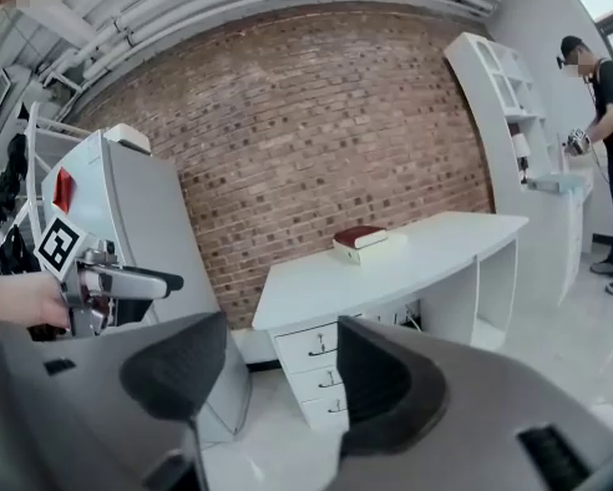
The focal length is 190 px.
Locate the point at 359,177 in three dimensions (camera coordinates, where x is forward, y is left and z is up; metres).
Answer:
(1.035, -0.315, 0.389)

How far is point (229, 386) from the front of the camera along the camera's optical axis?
868 millimetres

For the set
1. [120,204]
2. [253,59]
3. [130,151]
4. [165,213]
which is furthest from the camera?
[253,59]

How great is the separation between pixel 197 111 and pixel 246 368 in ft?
5.66

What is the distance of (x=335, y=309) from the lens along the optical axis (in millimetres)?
525

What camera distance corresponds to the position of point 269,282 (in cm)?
85.3

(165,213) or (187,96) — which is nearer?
(165,213)

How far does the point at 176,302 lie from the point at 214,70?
1370 mm

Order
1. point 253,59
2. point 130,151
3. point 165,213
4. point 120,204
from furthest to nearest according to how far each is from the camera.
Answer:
point 253,59 → point 165,213 → point 130,151 → point 120,204

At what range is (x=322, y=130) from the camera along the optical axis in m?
0.96

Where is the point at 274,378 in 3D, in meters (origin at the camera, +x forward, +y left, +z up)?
(1.116, 0.189, -0.884)

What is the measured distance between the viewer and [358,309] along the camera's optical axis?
23.38 inches

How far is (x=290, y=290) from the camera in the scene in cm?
71.5

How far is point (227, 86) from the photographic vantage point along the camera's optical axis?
836mm

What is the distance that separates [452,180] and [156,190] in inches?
69.87

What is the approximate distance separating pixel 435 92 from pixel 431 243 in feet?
3.76

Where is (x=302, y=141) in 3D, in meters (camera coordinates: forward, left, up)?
(0.962, 0.016, 0.588)

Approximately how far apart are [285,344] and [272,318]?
125 mm

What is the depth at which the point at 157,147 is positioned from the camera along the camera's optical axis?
87.3 centimetres

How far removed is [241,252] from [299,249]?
0.35 metres

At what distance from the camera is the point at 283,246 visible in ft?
3.55

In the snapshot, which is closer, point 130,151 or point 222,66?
point 130,151

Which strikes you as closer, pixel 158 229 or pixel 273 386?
pixel 158 229
